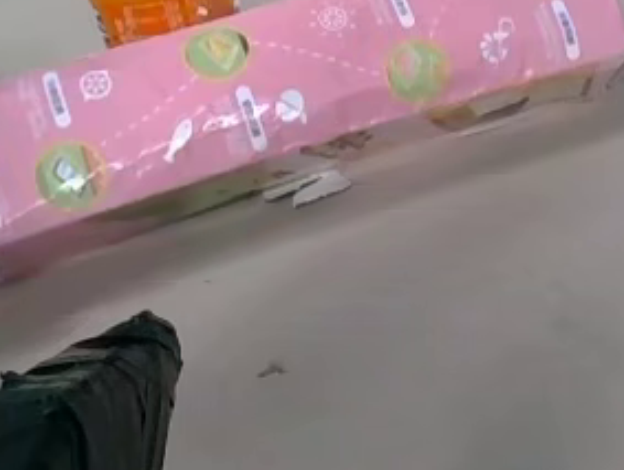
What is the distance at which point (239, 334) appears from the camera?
28.9 cm

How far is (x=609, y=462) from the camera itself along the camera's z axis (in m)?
0.22

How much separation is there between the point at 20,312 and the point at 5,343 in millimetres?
14

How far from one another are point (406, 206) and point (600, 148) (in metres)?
0.08

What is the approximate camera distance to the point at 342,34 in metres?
0.32

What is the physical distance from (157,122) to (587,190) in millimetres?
155

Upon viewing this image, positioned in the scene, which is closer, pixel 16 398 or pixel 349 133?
pixel 16 398

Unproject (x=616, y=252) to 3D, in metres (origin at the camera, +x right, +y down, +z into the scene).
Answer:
(0.102, 0.006, 0.285)

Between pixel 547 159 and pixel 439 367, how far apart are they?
0.355 feet

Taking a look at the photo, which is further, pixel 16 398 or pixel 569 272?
pixel 569 272

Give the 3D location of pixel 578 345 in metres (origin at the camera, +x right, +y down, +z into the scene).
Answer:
(0.081, 0.034, 0.257)

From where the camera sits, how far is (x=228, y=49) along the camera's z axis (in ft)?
1.05

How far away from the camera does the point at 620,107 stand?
344 mm

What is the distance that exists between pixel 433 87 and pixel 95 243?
138 millimetres

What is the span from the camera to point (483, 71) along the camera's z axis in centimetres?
32.4

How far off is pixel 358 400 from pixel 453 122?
0.13 m

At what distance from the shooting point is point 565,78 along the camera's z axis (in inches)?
13.08

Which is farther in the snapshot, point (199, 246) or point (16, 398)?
point (199, 246)

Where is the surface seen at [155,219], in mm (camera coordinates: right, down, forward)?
(-57, -5, 329)

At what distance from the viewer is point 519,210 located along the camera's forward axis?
30.9cm

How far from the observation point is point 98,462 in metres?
0.07
